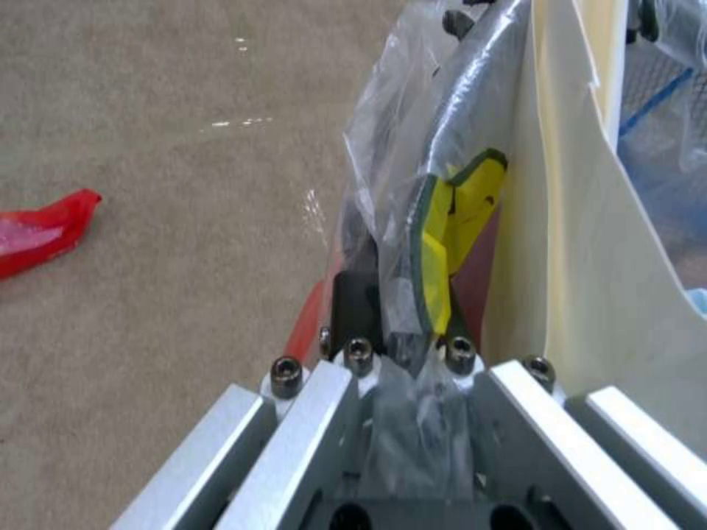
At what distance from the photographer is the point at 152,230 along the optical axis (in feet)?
1.72

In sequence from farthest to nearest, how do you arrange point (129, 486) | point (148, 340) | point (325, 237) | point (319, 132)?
point (319, 132), point (325, 237), point (148, 340), point (129, 486)

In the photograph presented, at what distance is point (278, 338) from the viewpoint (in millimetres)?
517

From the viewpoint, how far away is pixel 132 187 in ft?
1.78

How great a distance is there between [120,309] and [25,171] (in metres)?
0.21

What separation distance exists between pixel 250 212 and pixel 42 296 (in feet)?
0.91

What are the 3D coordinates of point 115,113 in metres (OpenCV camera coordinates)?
(-0.391, -0.186, 0.587)

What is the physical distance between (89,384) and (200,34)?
0.55 meters

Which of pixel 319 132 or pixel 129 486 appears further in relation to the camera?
pixel 319 132

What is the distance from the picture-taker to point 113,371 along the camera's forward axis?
17.12 inches

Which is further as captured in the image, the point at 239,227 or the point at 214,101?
the point at 214,101

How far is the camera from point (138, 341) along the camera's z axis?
0.46 metres

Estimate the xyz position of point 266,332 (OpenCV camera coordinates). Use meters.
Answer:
(-0.125, 0.072, 0.514)

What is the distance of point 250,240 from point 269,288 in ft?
0.23

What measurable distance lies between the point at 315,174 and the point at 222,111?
191mm

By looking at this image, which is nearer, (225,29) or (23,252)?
(23,252)

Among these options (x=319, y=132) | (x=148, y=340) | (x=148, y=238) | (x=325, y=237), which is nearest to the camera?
(x=148, y=340)

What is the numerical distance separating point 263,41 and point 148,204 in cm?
39.6

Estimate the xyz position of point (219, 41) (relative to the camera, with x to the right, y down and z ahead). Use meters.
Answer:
(-0.275, -0.343, 0.736)

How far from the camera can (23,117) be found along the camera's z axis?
534 mm

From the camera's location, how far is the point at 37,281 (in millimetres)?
449

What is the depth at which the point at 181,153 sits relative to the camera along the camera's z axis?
59.5 cm

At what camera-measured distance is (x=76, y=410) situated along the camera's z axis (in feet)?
1.34
